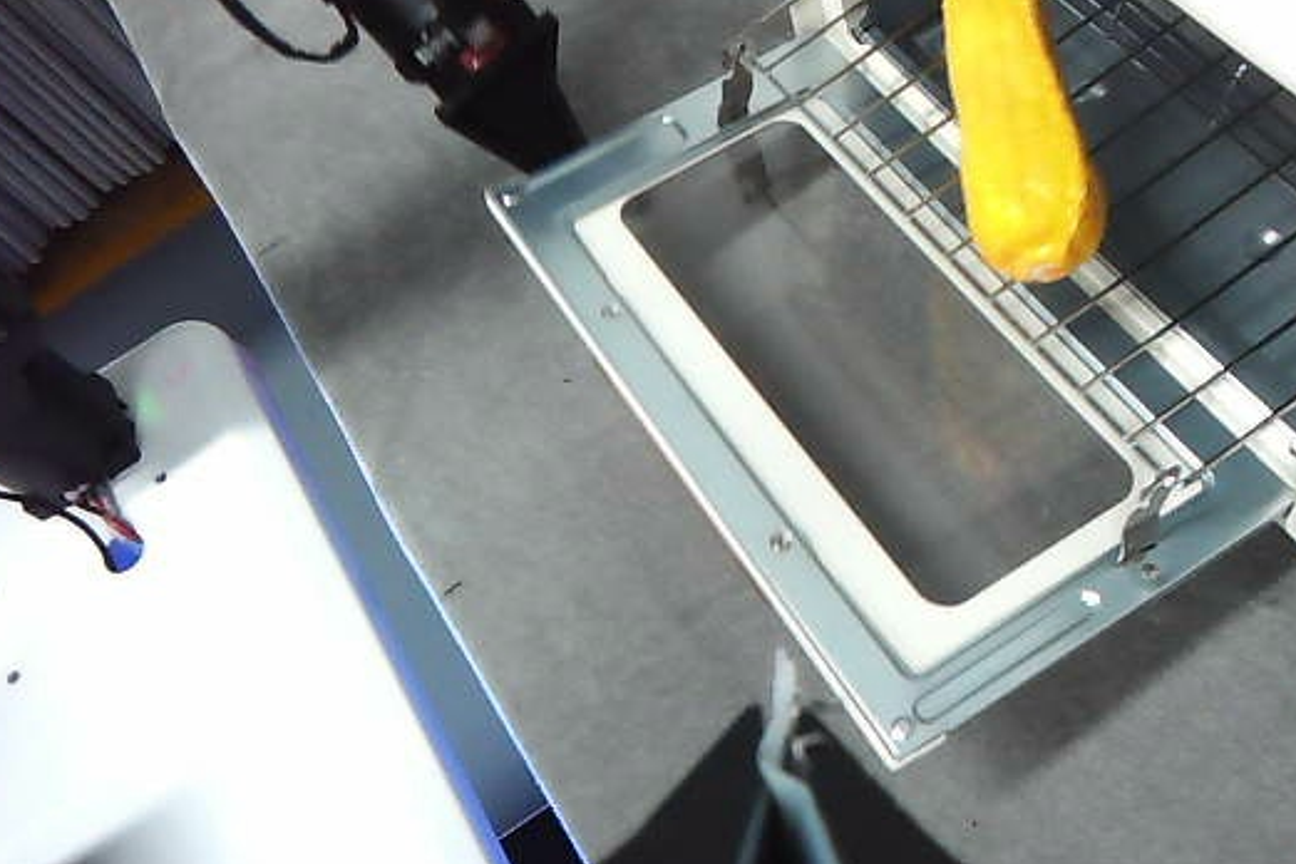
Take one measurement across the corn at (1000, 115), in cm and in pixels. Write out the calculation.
Real span ≈ 3.4 cm
Edge pixels: (960, 128), (1066, 94)
Span in the image = √((1066 − 960)² + (128 − 94)²) = 111 px
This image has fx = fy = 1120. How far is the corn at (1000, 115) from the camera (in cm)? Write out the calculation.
Depth = focal length × real span ÷ span in the image = 1120 × 3.4 ÷ 111 = 34.3 cm
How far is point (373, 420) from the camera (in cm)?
50.3
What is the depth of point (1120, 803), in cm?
38.1
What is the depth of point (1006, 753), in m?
0.39
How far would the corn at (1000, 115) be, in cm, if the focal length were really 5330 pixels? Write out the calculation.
Depth = focal length × real span ÷ span in the image = 5330 × 3.4 ÷ 111 = 163.3 cm
